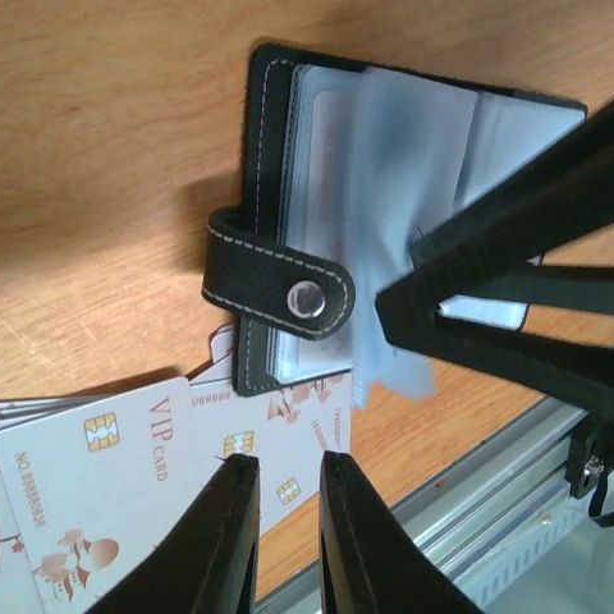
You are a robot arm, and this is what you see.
> Would the left-right distance between the card seen at [101, 476] and the round metal snap start shrinking if the card seen at [101, 476] rolled toward the right of the picture?
Yes.
> Horizontally speaking, is the card seen at [101, 476] between the round metal snap and the right edge of the image?
No.
> Suppose you tipped the photo onto its side so its top edge faced right. Which of the card seen at [101, 476] or the round metal snap would sit nearer the left edge?
The card.
